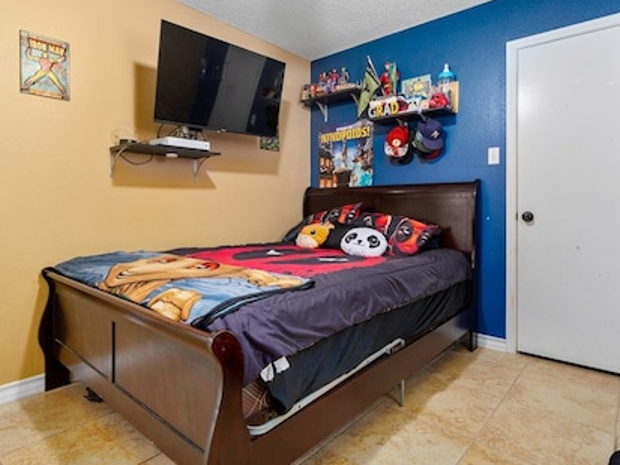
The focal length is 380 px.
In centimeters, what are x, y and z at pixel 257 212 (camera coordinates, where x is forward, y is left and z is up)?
(342, 47, 19)

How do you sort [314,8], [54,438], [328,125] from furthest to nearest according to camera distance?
[328,125]
[314,8]
[54,438]

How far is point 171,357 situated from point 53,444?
3.18 feet

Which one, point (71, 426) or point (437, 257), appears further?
point (437, 257)

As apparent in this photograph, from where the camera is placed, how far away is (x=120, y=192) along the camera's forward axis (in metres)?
2.52

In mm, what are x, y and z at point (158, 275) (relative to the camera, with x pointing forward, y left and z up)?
(1587, 622, -170)

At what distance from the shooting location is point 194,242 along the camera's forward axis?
296 cm

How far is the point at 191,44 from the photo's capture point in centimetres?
246

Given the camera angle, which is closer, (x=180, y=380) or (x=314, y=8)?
(x=180, y=380)

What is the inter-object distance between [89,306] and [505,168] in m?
2.70

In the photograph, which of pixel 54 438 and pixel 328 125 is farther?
pixel 328 125

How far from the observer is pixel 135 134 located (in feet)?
8.47

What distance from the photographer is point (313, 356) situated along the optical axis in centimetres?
139

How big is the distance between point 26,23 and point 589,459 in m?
3.48

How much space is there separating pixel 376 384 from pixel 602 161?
6.49 ft

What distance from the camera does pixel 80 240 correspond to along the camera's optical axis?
236 centimetres

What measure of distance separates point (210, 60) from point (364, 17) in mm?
1284

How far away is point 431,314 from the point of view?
2.21 metres

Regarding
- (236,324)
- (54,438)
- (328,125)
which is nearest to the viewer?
(236,324)

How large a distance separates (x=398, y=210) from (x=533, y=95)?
126 centimetres

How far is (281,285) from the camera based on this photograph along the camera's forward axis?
1442mm

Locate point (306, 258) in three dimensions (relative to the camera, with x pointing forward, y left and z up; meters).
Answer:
(2.42, 0.02, -0.16)

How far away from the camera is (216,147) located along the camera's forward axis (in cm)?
309
